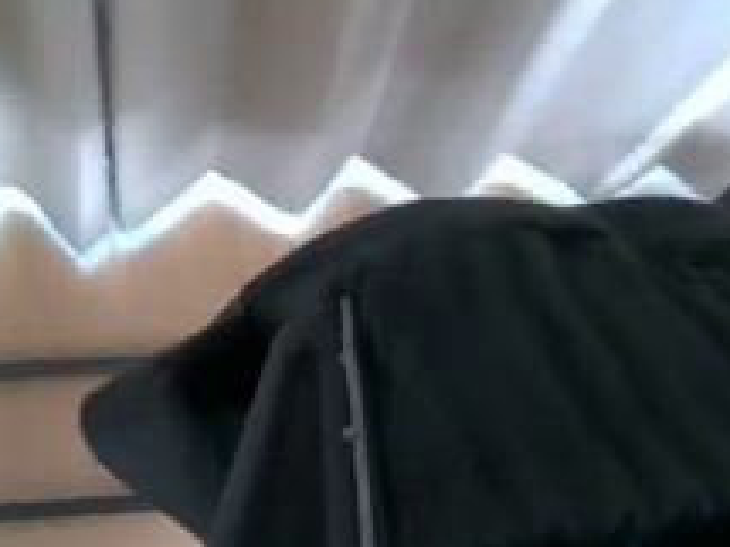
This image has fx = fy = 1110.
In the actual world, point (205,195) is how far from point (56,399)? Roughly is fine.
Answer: About 0.3 m
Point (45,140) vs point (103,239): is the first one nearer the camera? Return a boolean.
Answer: True
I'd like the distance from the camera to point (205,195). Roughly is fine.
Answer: About 1.4 m
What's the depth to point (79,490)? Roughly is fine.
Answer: About 1.2 m
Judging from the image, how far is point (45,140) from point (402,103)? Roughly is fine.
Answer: About 0.4 m
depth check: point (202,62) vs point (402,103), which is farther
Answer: Point (402,103)
